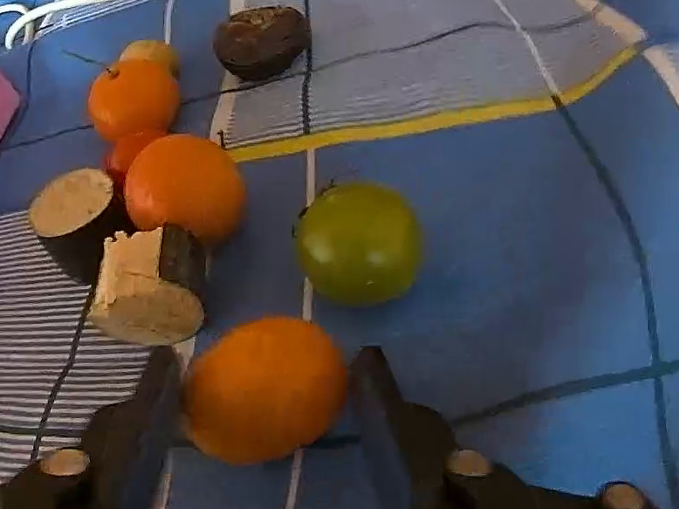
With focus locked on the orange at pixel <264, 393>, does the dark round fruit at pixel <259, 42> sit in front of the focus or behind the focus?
behind the focus

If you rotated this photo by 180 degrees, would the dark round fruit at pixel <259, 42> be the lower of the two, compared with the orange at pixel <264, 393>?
yes

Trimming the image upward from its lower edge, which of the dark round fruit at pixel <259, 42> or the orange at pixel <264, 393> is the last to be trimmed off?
the dark round fruit

